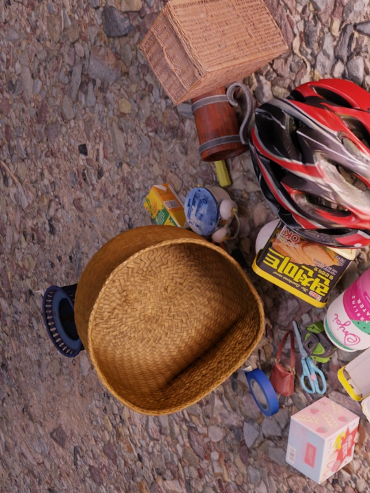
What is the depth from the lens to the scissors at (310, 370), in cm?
110.6
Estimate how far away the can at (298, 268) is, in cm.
97.4
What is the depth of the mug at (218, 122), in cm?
107.6
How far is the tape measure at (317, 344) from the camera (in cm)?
105.8
